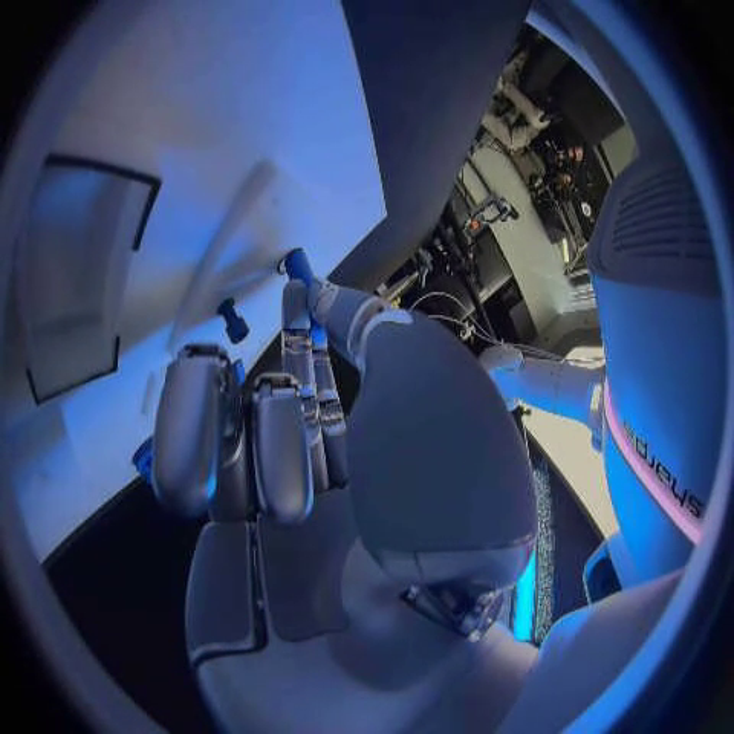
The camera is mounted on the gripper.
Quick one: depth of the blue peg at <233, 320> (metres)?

The blue peg at <233, 320> has a depth from the camera of 0.111 m.

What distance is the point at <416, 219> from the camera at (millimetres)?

From the viewpoint of this photo, the point at <416, 219> is 300 mm away.

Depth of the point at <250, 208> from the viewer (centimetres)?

The camera sees the point at <250, 208> at a depth of 7.7 cm.

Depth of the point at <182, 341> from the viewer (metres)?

Looking through the camera, the point at <182, 341> is about 0.099 m away.

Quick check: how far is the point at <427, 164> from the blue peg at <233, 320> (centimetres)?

The estimated distance from the blue peg at <233, 320> to the point at <427, 164> is 20.5 cm.

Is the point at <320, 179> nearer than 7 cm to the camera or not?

nope

